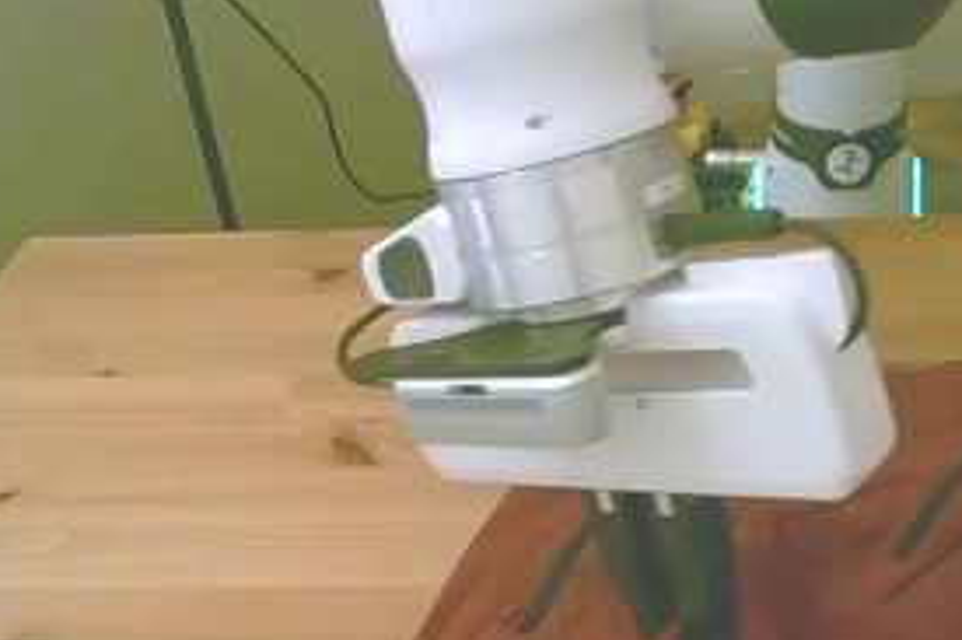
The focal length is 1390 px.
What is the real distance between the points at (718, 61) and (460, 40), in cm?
11.3
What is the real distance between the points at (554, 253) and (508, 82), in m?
0.055
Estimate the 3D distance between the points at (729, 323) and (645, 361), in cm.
4.3
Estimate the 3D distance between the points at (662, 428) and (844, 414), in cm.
7.0
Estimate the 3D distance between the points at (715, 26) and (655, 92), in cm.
4.8
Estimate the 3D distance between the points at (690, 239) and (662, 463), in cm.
8.0
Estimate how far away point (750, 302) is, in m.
0.427
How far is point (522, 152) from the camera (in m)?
0.434
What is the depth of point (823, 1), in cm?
45.7
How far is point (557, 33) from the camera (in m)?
0.427
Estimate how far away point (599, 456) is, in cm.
49.2
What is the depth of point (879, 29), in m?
0.463
